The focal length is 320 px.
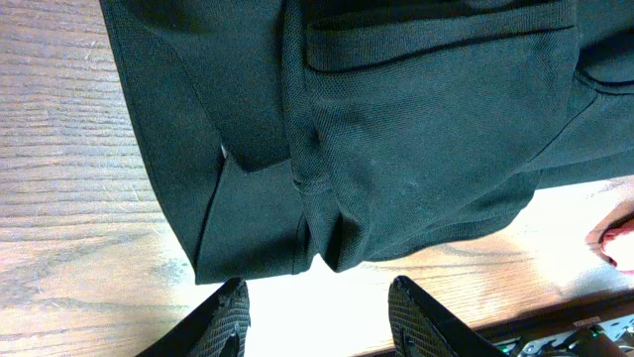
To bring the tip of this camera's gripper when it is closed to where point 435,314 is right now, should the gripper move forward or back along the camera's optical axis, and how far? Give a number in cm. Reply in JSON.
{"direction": "back", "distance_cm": 2.7}

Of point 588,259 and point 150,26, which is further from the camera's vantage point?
point 588,259

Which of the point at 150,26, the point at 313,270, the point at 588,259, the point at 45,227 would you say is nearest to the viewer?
the point at 150,26

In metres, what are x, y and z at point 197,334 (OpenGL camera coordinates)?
(-0.023, -0.030, -0.061)

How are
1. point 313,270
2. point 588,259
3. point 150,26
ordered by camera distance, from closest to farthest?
point 150,26 < point 313,270 < point 588,259

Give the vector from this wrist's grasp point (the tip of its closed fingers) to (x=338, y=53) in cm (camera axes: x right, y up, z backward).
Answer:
(0.9, 8.7, -4.1)

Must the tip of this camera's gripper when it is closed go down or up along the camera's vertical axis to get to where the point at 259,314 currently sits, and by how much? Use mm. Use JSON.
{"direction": "down", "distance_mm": 77}

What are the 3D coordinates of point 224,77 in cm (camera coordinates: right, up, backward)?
(-4.6, 4.8, -15.3)

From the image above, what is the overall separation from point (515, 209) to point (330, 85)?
17.5 centimetres

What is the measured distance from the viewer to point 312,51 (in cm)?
13.8

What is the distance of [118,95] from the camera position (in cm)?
15.0

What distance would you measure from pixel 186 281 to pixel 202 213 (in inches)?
2.44

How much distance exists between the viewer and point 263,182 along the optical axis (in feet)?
0.618

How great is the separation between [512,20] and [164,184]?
0.195m

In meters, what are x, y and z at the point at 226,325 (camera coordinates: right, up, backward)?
(-0.021, -0.034, -0.073)

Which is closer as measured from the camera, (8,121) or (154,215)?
(8,121)

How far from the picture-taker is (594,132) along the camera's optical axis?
0.199 m

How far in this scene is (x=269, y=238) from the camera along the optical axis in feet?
0.696

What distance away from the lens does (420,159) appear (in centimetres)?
17.1

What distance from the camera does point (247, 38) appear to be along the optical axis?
145 millimetres

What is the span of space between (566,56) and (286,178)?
16.1 centimetres

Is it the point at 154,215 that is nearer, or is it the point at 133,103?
the point at 133,103

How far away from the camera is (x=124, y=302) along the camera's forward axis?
21.6 centimetres

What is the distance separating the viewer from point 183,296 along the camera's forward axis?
22.8cm

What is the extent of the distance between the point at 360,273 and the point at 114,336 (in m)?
0.190

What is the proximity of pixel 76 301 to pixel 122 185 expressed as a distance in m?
0.096

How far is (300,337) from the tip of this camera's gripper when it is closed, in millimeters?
230
